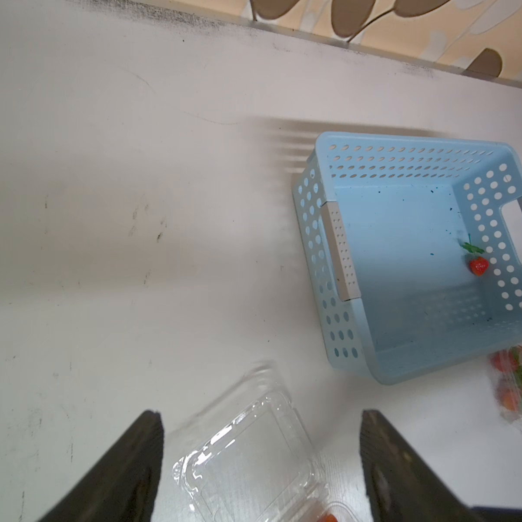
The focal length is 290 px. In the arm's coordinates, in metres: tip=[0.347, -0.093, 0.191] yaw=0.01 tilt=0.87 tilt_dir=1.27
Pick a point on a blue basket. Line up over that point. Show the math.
Blue basket: at (410, 140)
Spot straight below the gripper: (192, 391)
Offset right in the image ~ 0.199 m
Offset up in the image ~ 0.233 m
Image right, in the arm's axes = (cos(yaw), sin(yaw)) = (cos(0.01), sin(0.01)) = (1.000, 0.010)
Image up, in the arm's axes = (-sin(yaw), cos(yaw)) = (-0.010, 1.000)
Move = offset right * image right + offset up * image up = 0.199 * (1.000, 0.010) + 0.233 * (-0.010, 1.000) = (0.197, 0.235) m
New position = tip + move = (0.347, -0.093) + (0.197, 0.235) = (0.544, 0.142) m
Distance to move = sqrt(0.197**2 + 0.235**2) = 0.307 m
Already lined up (within 0.02 m)? 0.307 >= 0.02, so no
